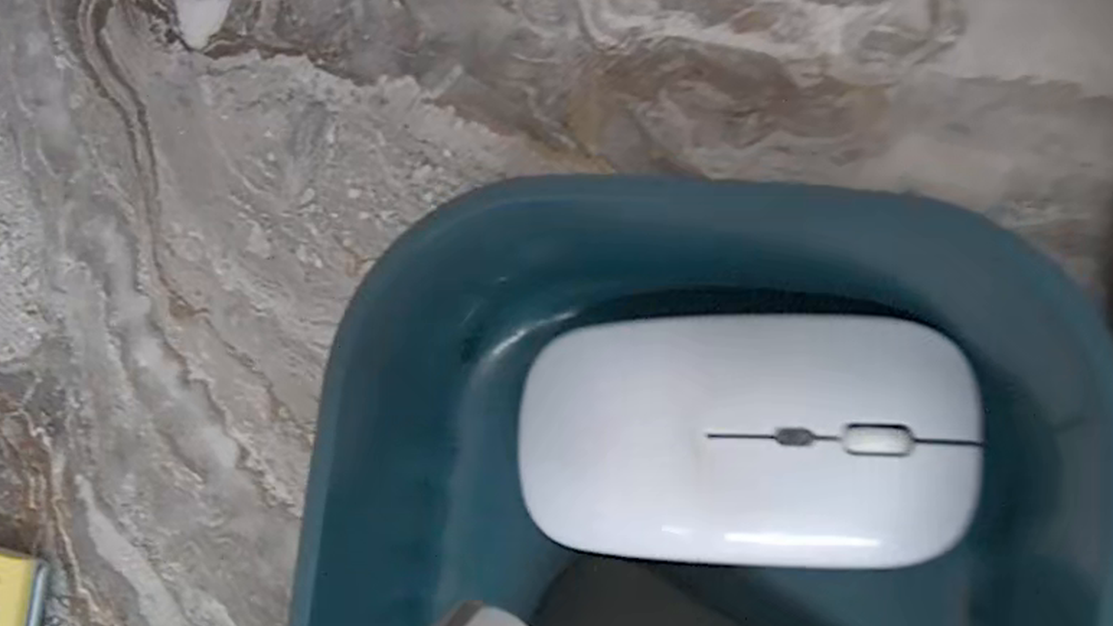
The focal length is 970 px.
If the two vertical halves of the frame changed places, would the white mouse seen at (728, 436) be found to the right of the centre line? No.
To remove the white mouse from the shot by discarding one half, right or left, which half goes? Right.
